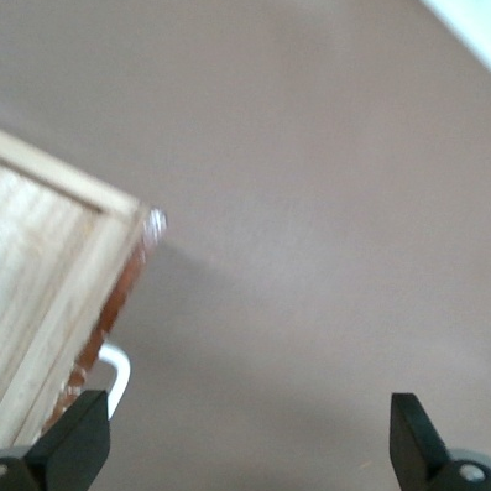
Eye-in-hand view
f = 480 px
Distance from the claw tips to the white handle is estimated at 286mm.
